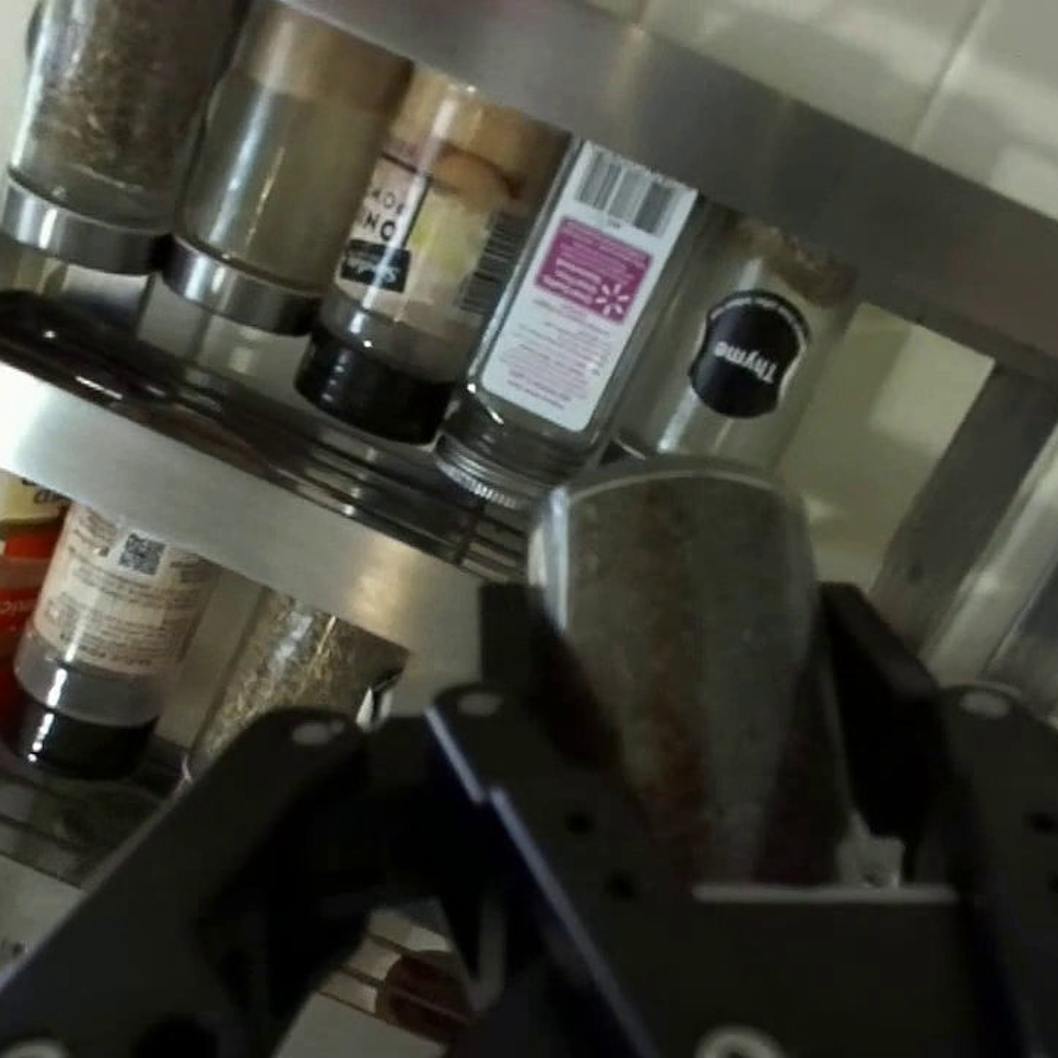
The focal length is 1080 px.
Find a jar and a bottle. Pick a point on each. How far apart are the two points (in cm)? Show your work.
Jar: pixel (310, 90), depth ~ 27.6 cm
Bottle: pixel (532, 420), depth ~ 28.4 cm
Gap across the image ~ 10.1 cm
Depth gap = 28.4 - 27.6 = 0.8 cm
Distance = sqrt(gap across the image**2 + depth gap**2) = sqrt(10.1**2 + 0.8**2) = 10.1 cm
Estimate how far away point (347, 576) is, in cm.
26.0
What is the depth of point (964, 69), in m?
0.293
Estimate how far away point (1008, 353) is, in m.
0.275
